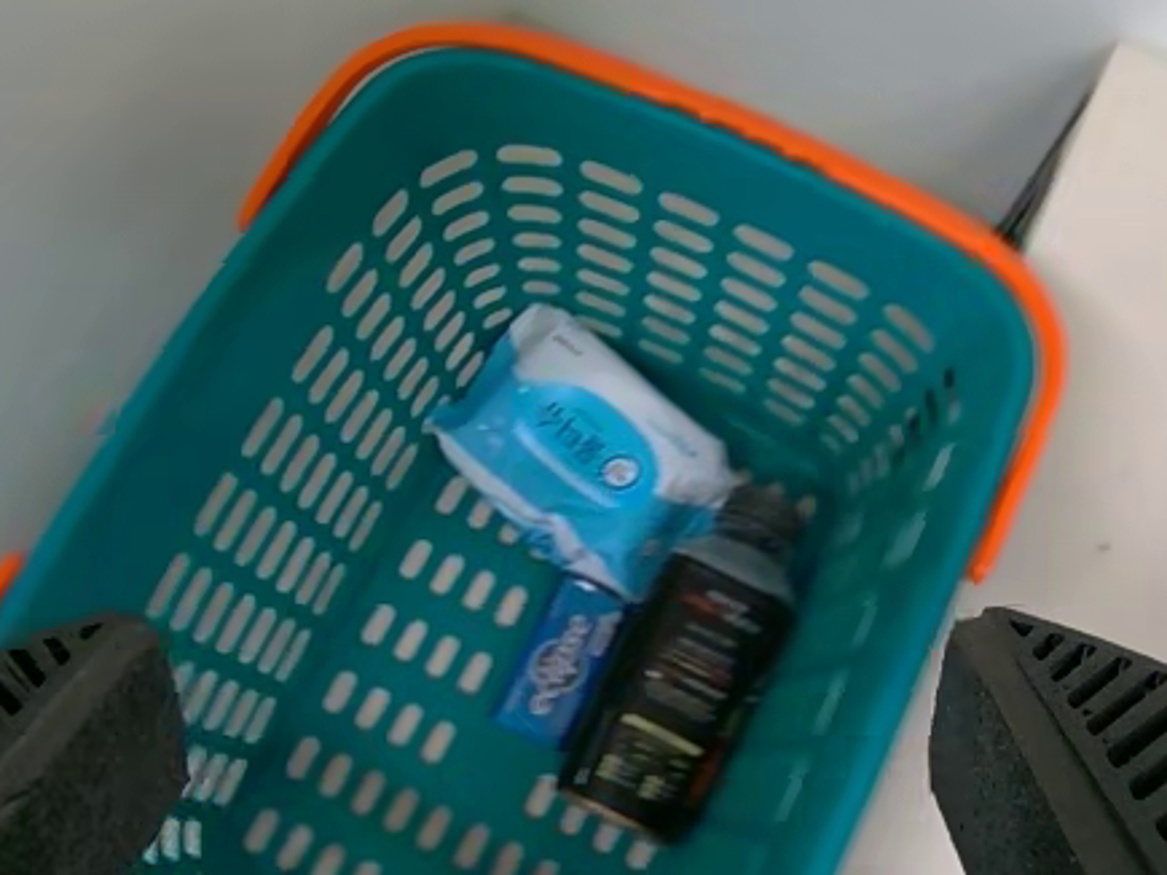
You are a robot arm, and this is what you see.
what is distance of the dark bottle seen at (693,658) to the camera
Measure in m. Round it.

0.45m

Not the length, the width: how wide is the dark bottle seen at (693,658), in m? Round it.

0.06m

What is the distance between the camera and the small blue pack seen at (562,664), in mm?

491mm

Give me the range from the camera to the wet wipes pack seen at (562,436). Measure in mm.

501mm

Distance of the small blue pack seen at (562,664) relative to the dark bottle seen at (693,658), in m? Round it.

0.07m

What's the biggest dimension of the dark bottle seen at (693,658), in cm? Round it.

16cm

